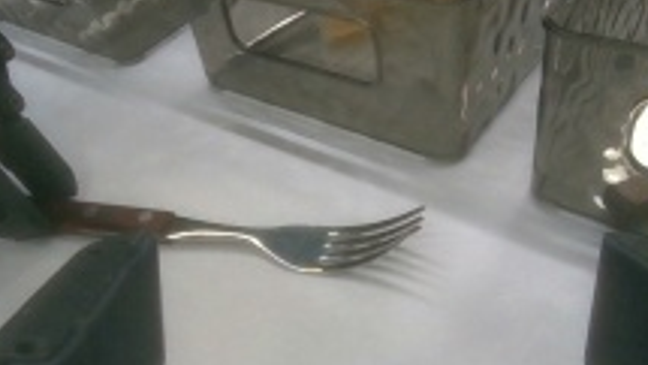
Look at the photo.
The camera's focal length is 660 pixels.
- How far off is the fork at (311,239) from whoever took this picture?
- I'd say 0.259 m.
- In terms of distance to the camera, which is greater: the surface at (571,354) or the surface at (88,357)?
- I think the surface at (571,354).
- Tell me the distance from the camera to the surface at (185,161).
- 0.312 m or so.
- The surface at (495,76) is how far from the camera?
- About 0.284 m.
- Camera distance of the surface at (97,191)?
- Around 0.304 m.
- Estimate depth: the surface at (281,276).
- The camera is 0.251 m from the surface at (281,276).
